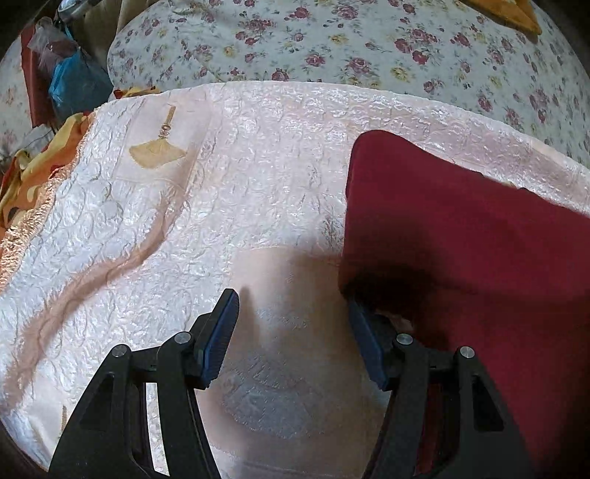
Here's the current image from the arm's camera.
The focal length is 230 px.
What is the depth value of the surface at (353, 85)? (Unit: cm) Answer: 24.5
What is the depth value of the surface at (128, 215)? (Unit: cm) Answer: 17.6
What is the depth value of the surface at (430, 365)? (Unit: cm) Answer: 6.3
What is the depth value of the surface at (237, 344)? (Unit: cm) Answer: 11.6
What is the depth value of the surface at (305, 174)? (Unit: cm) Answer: 22.1
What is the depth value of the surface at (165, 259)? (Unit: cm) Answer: 17.8
